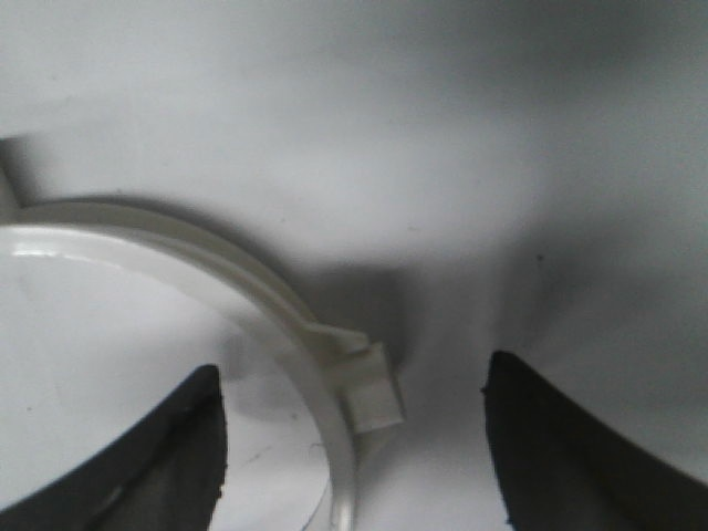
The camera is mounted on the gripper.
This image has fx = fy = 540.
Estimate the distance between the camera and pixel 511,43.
The photo places pixel 511,43 at a depth of 117mm.

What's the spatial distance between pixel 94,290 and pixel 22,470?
Pixel 22,470 lies at a distance from pixel 94,290 of about 56mm.

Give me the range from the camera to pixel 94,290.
The z-distance from the camera to pixel 94,290 is 131mm.

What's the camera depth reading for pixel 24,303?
As far as I can tell, pixel 24,303 is 131mm from the camera.

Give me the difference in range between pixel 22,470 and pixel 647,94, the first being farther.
Relative to the camera, pixel 22,470 is deeper than pixel 647,94 by 24mm.

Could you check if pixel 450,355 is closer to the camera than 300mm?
Yes.

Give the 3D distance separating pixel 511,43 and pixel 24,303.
Pixel 24,303 lies at a distance from pixel 511,43 of about 126mm.

